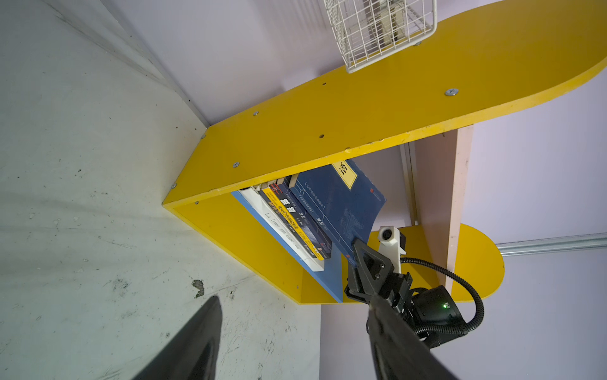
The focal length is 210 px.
What is the distance between the camera and the navy book at (340, 197), in centimeters? -> 35.2 centimeters
Would a 10 centimeters advance of the TCP along its approach vector fall short of the yellow label at (348, 176)? -> Yes
I'd like the distance from the camera to the white book at (275, 223). Answer in centimeters. -> 34.6 centimeters
Estimate how far the white book at (275, 223) sits to the left or right of the gripper tips. Answer in centimeters. -> Left 3.4 centimeters
What direction, left or right, puts the gripper in line with the navy book at (340, 197)? -> Right
how much left or right till im lined up with the yellow label at (348, 176)
Answer in centimeters. -> Right 9.3 centimeters
